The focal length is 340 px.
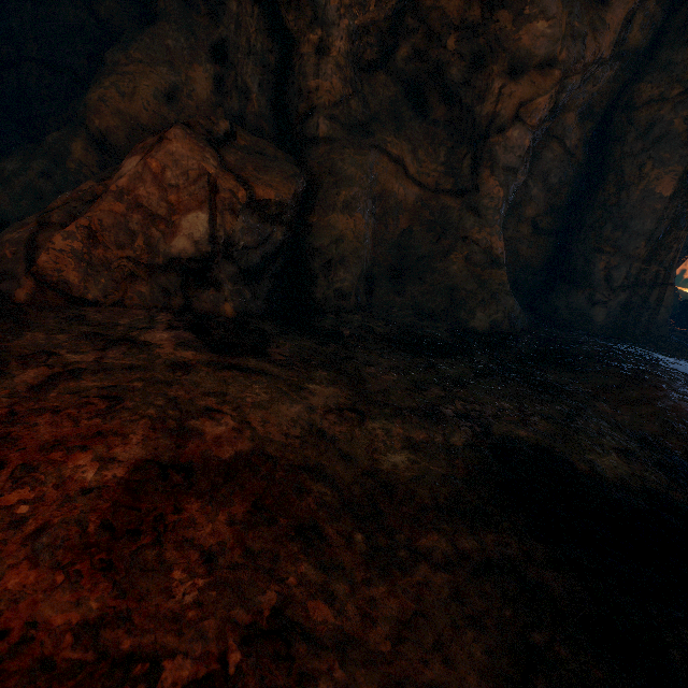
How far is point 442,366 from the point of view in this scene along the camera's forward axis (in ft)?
8.46

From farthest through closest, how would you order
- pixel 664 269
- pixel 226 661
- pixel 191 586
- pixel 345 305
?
pixel 664 269
pixel 345 305
pixel 191 586
pixel 226 661

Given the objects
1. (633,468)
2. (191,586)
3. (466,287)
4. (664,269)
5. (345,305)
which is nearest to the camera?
(191,586)

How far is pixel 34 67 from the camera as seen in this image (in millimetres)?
3891

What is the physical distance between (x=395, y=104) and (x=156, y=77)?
2560mm

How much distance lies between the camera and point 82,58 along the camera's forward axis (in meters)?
3.94

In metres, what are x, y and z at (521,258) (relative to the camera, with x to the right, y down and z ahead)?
(2.77, -1.33, 5.36)

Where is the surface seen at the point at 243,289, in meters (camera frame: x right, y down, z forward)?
(-0.81, -0.44, 2.79)

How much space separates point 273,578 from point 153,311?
1959mm

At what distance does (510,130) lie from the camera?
11.9 ft

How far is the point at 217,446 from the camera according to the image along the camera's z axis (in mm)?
1325

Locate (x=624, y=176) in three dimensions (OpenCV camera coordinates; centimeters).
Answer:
(371, -222, 456)

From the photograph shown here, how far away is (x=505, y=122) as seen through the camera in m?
3.63

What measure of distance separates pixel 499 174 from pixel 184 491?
4.18m

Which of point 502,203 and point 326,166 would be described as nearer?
point 326,166

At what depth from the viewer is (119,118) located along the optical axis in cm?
323

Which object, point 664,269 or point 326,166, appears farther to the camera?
point 664,269

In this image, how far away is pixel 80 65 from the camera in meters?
3.94

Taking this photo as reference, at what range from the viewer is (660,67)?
4.17 m

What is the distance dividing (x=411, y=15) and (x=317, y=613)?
486cm

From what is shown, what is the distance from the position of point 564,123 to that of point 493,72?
172 centimetres

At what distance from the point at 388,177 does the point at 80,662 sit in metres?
4.17

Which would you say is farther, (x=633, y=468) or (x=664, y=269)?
(x=664, y=269)
